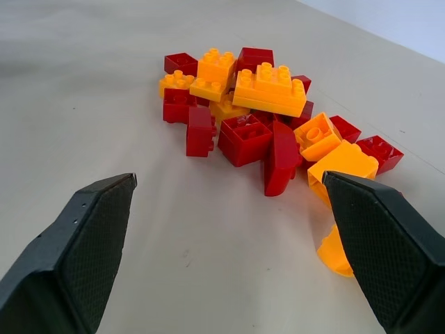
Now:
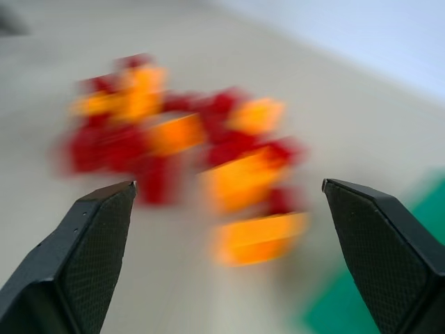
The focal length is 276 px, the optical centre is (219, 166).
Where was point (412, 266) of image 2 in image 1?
on the gripper
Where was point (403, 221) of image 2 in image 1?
on the gripper
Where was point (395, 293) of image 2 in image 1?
on the gripper
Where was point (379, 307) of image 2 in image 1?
on the gripper
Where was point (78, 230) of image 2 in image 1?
on the gripper
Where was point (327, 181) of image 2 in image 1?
on the gripper
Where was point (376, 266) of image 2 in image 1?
on the gripper
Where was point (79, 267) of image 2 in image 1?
on the gripper
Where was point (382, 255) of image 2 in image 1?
on the gripper
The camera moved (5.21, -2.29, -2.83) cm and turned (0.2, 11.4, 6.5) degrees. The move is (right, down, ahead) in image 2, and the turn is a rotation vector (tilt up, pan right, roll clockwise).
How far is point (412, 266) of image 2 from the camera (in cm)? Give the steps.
In image 1: it moves with the camera, so can't triangulate
Estimated depth ≈ 6.0 cm
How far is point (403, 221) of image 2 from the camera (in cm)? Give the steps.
In image 1: it moves with the camera, so can't triangulate
Estimated depth ≈ 6.6 cm
